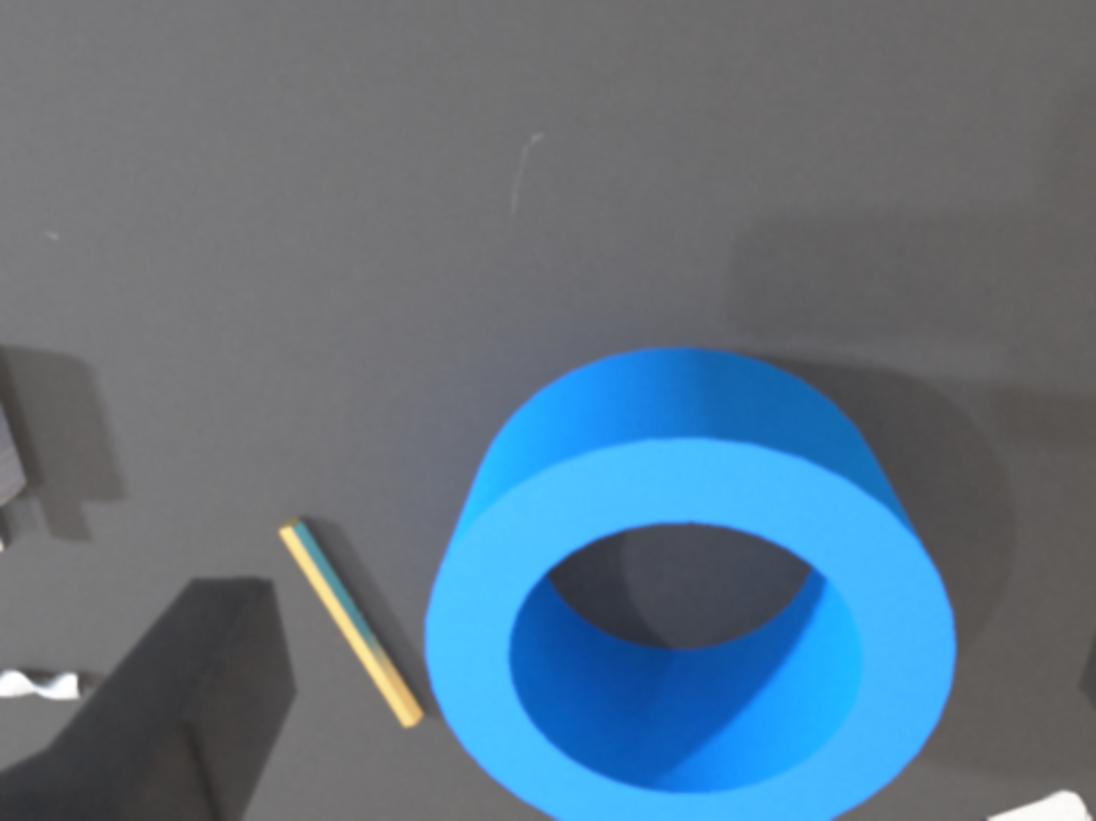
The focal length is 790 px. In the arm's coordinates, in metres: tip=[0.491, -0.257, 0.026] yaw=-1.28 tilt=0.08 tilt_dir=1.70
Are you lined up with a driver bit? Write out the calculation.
Driver bit: at (351, 619)
Spot straight below the gripper: (665, 297)
Error right in the picture ~ -0.088 m
Error up in the picture ~ -0.096 m
Picture right, in the arm's axes = (cos(yaw), sin(yaw)) = (cos(-1.28), sin(-1.28)) = (0.287, -0.958)
Picture up, in the arm's axes = (-sin(yaw), cos(yaw)) = (0.958, 0.287)
Move = error right * picture right + error up * picture up = -0.088 * (0.287, -0.958) + (-0.096) * (0.958, 0.287) = (-0.117, 0.057) m
Goal = tip + move = (0.491, -0.257) + (-0.117, 0.057) = (0.374, -0.200) m
Length of the move = sqrt((-0.117)**2 + 0.057**2) = 0.130 m
Lined up (within 0.02 m)? 0.130 >= 0.02, so no
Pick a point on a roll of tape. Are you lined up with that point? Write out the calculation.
Roll of tape: at (710, 708)
Spot straight below the gripper: (665, 297)
Error right in the picture ~ 0.014 m
Error up in the picture ~ -0.106 m
Picture right, in the arm's axes = (cos(yaw), sin(yaw)) = (cos(-1.28), sin(-1.28)) = (0.287, -0.958)
Picture up, in the arm's axes = (-sin(yaw), cos(yaw)) = (0.958, 0.287)
Move = error right * picture right + error up * picture up = 0.014 * (0.287, -0.958) + (-0.106) * (0.958, 0.287) = (-0.098, -0.044) m
Goal = tip + move = (0.491, -0.257) + (-0.098, -0.044) = (0.393, -0.301) m
Length of the move = sqrt((-0.098)**2 + (-0.044)**2) = 0.107 m
Lined up (within 0.02 m)? 0.107 >= 0.02, so no
